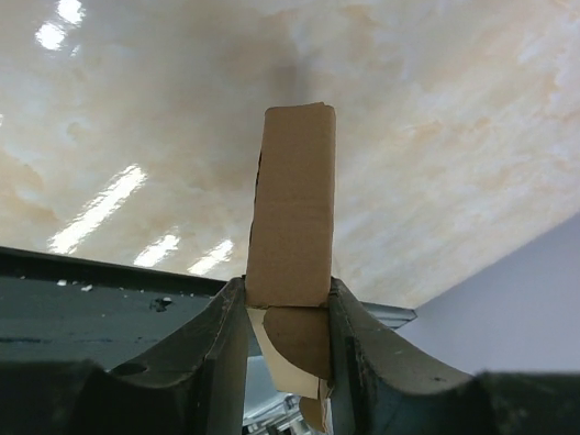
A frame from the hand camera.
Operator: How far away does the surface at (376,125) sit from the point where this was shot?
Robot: 239 mm
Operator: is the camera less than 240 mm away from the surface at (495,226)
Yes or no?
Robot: no
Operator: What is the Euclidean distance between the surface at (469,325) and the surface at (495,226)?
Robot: 333 mm
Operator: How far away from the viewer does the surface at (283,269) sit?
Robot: 135 mm
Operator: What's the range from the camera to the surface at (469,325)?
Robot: 796 mm
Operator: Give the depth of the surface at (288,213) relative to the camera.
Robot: 142 mm
